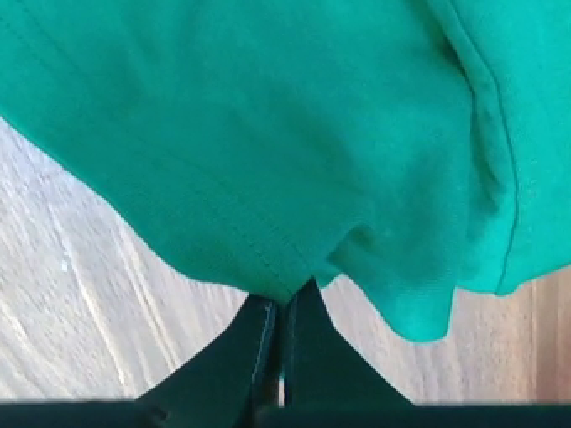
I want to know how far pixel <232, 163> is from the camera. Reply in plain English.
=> From the lens, pixel <232, 163> is about 17 centimeters away.
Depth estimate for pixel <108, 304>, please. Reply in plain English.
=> Pixel <108, 304> has a depth from the camera of 23 centimeters.
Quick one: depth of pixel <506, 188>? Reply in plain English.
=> Pixel <506, 188> sits 19 centimeters from the camera.
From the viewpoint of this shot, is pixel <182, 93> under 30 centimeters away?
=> Yes.
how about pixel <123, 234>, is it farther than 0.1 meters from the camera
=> Yes.
